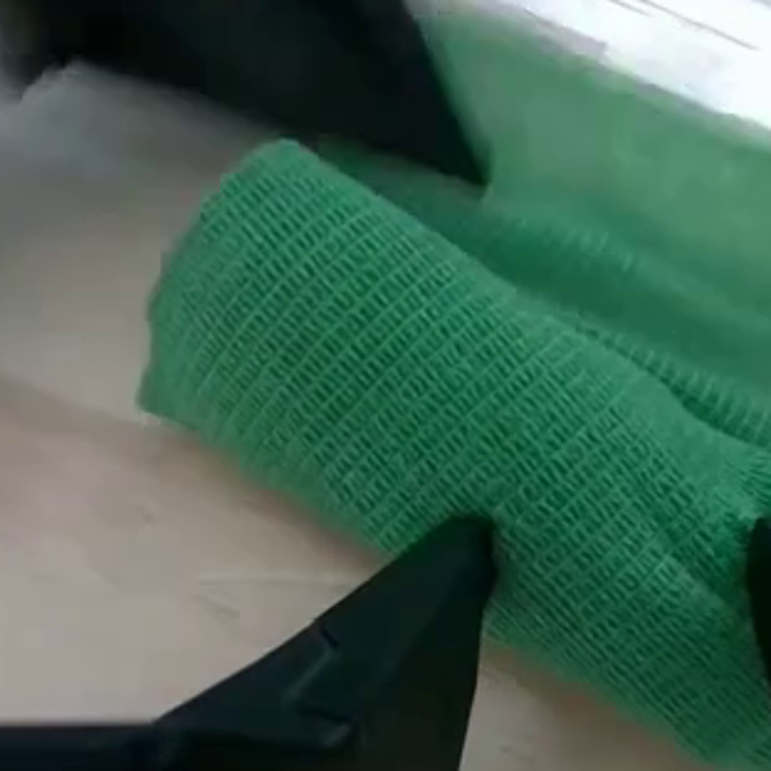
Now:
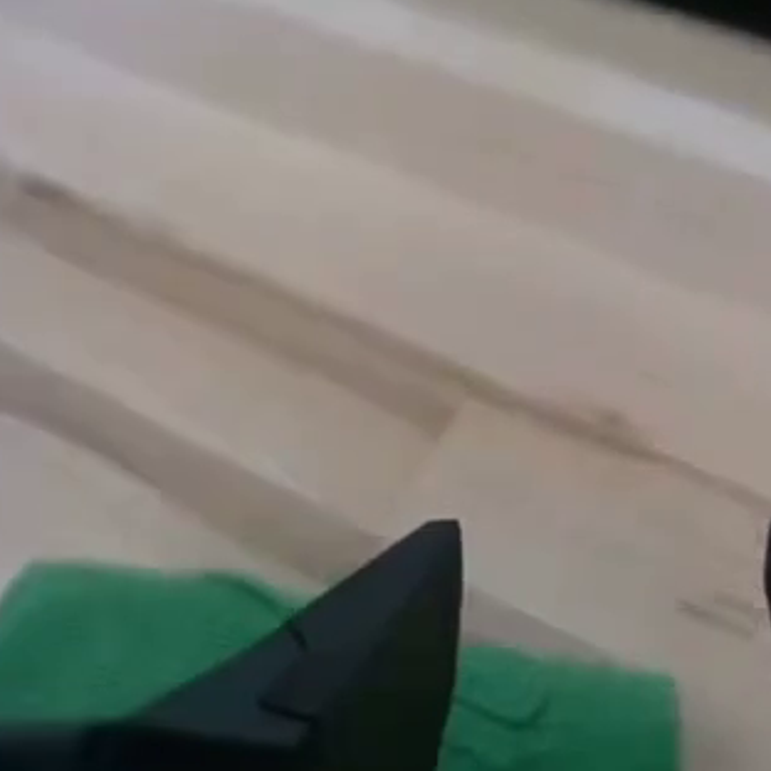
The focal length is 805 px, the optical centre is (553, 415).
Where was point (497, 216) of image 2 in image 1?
out of view
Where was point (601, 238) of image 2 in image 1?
out of view
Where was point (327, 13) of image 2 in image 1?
out of view
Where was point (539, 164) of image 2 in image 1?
out of view
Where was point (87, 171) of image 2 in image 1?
out of view
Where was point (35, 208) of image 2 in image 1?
out of view
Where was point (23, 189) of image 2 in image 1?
out of view
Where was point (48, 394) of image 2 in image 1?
out of view
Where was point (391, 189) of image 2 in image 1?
out of view
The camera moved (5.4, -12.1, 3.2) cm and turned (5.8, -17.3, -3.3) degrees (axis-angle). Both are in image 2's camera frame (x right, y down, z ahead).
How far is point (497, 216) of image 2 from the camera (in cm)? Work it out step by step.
Match in image 1: out of view, so can't triangulate
Depth ≈ 20.9 cm
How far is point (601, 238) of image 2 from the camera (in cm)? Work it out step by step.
Match in image 1: out of view, so can't triangulate
Depth ≈ 20.5 cm
